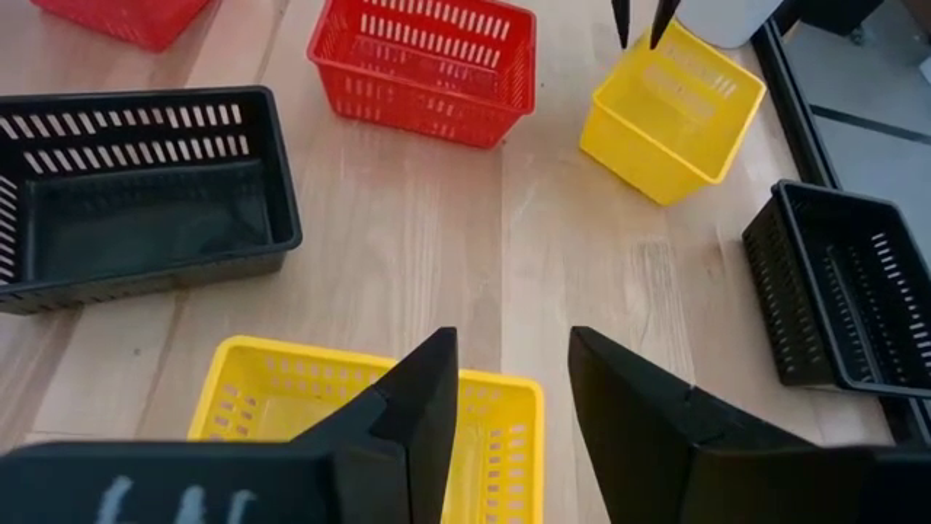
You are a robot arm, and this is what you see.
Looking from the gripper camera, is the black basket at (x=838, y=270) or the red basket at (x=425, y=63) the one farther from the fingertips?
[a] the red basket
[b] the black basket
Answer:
b
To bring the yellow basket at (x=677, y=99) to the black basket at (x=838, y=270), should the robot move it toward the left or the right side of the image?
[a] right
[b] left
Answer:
a
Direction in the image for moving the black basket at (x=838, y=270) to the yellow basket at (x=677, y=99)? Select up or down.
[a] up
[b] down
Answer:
a
